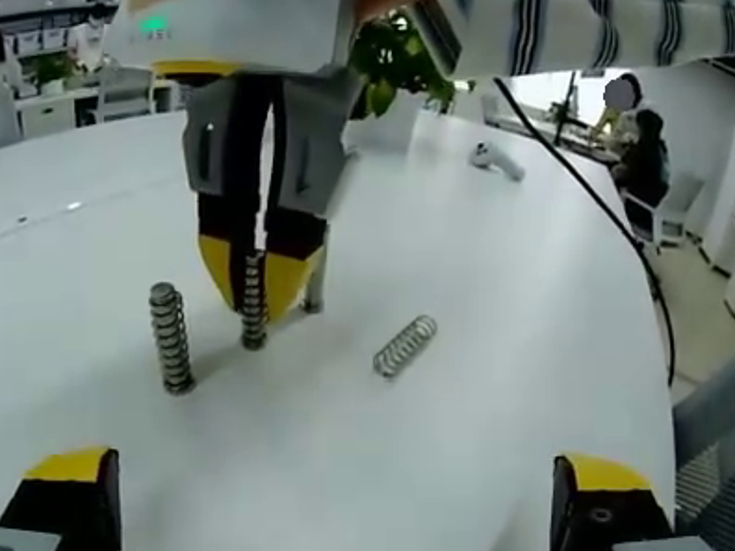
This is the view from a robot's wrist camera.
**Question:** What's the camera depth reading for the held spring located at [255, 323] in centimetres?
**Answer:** 21

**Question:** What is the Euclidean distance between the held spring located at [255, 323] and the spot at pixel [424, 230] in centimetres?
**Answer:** 25

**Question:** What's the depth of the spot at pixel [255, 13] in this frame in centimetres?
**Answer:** 8

